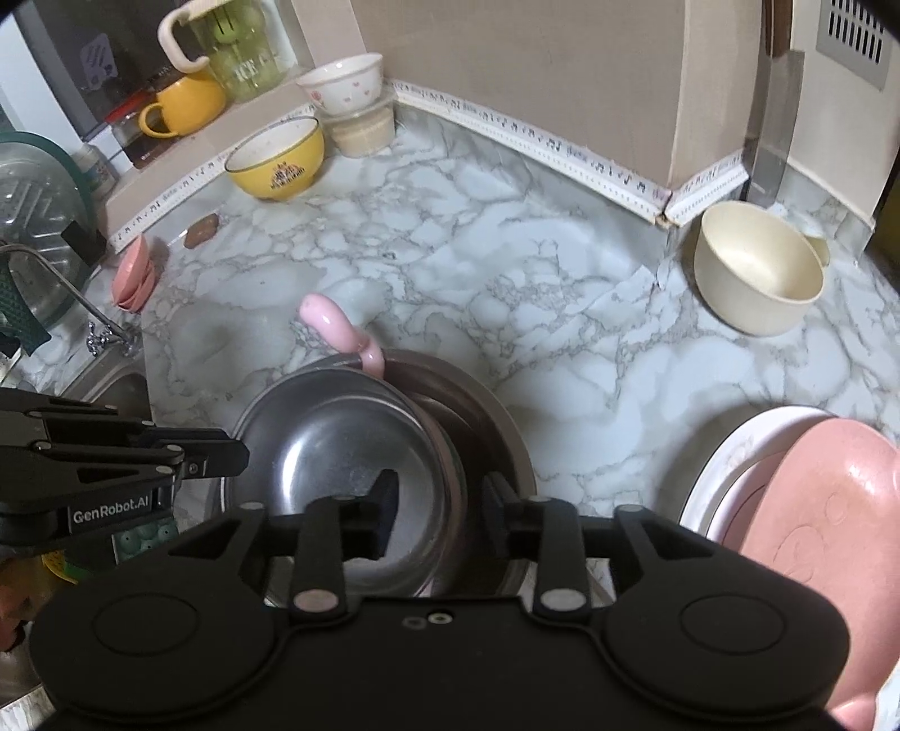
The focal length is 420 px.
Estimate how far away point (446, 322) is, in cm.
32.0
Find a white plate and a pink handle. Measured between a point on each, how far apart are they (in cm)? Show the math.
White plate: pixel (720, 474), depth ≈ 19.5 cm
Pink handle: pixel (337, 326), depth ≈ 18.6 cm
Difference in the image plane ≈ 21.9 cm
Depth difference = 19.5 − 18.6 = 0.9 cm
Distance = √(difference in the image plane² + depth difference²) = √(21.9² + 0.9²) = 21.9 cm
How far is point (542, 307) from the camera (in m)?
0.311
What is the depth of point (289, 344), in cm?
34.1
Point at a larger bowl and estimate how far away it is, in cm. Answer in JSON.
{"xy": [495, 427], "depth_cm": 19.1}
